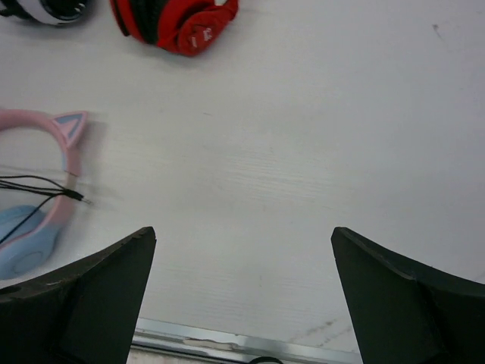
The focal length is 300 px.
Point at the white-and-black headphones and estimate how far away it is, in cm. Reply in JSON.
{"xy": [48, 11], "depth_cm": 35.6}
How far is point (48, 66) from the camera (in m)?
0.404
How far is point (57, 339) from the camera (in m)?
0.073
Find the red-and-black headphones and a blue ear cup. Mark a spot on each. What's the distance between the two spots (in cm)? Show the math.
Red-and-black headphones: at (183, 26), depth ≈ 33.2 cm
Blue ear cup: at (20, 255), depth ≈ 32.1 cm
Difference in the image plane ≈ 30.9 cm
Depth difference = 33.2 - 32.1 = 1.1 cm
Straight-line distance = √(difference in the image plane² + depth difference²) = √(30.9² + 1.1²) = 30.9 cm
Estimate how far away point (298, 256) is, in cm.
37.3
